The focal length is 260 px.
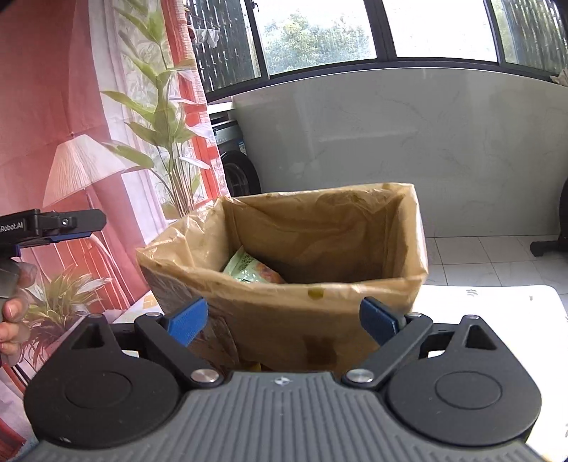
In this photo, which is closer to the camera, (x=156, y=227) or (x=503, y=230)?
(x=156, y=227)

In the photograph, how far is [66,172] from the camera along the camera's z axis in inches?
16.86

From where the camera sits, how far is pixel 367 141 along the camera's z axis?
1.29 m

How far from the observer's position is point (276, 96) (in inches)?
52.74

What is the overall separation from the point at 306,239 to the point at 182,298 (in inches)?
7.96

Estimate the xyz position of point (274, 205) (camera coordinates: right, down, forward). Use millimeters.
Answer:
(-10, -44, 398)

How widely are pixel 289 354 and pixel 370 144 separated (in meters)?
1.30

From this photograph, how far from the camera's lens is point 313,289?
0.573 ft

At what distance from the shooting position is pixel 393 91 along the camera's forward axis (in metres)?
1.12

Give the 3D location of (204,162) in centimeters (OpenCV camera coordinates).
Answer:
(-25.2, -23.7, 82.1)

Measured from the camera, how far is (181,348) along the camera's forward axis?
2.67 inches

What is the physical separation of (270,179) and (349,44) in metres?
0.96

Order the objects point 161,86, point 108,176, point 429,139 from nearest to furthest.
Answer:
point 108,176 < point 161,86 < point 429,139

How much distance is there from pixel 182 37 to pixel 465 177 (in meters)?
1.49

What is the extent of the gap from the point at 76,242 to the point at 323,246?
1.740ft

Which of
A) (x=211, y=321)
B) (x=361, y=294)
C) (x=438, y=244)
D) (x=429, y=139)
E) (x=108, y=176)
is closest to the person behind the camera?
(x=361, y=294)

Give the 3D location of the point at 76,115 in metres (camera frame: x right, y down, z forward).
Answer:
(-0.467, -0.271, 0.423)

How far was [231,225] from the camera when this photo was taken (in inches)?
17.16

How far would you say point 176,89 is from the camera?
676mm

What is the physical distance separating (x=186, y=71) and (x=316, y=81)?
77.9 cm

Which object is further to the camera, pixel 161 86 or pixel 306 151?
pixel 306 151

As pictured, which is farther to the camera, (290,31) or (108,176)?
(290,31)

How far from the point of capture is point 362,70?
1121 millimetres
